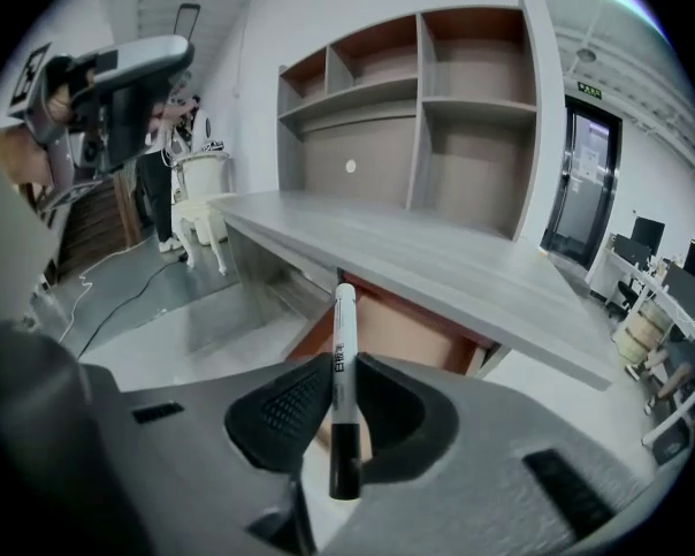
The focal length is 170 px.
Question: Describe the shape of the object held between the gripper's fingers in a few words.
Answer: Long, thin cylinder

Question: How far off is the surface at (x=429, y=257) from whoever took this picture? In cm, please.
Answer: About 17.2 cm

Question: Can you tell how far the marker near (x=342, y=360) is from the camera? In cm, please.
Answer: About 10.8 cm

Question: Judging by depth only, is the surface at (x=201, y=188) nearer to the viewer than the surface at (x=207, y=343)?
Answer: No

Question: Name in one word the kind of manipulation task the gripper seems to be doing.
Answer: Placing

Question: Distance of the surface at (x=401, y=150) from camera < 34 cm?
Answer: No

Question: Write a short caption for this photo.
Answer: Gripper holding a marker by a desk

